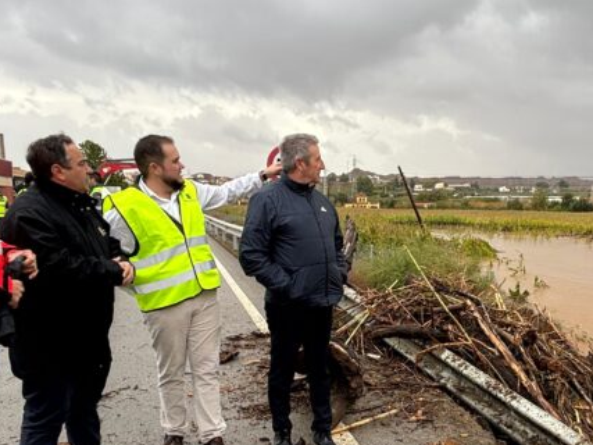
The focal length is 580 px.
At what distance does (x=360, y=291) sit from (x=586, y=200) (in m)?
60.9

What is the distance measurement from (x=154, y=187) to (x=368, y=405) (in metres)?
2.39

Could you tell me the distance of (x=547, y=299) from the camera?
436 inches

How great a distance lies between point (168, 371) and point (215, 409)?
42 centimetres

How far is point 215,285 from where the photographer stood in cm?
405

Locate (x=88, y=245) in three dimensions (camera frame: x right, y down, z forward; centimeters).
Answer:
(-112, 16, 339)

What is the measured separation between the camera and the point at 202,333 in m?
3.94

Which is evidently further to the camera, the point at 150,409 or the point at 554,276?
the point at 554,276

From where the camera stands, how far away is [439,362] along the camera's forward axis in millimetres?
5020

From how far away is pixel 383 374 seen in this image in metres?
5.28

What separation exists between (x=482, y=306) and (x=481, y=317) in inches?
17.0

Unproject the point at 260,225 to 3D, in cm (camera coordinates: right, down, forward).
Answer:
(-20, 5, 386)

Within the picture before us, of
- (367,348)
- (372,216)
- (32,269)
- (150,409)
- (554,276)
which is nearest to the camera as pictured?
(32,269)

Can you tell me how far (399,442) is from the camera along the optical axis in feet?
12.9

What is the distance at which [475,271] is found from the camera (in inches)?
330

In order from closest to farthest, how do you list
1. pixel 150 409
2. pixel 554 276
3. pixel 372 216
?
pixel 150 409, pixel 554 276, pixel 372 216

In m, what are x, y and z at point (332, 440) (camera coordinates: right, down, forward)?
(0.28, 1.56, 3.97)

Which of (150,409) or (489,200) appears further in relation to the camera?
(489,200)

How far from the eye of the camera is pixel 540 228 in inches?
1179

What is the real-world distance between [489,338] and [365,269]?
308cm

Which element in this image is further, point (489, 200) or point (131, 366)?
point (489, 200)

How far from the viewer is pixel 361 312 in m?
6.27

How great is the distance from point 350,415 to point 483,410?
1059 mm
